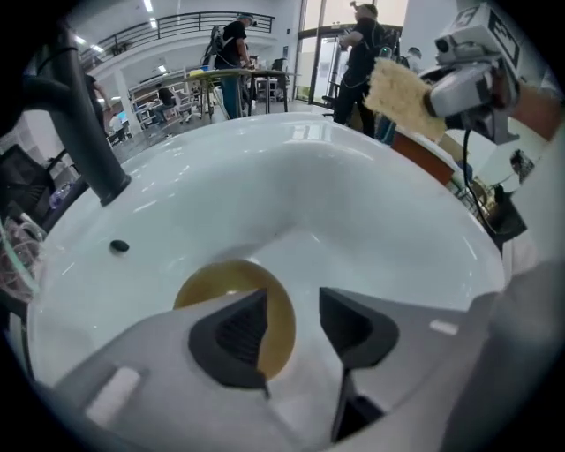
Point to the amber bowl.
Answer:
(226, 282)

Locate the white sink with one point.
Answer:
[371, 203]

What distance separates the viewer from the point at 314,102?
338.7 cm

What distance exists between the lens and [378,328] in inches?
1.76
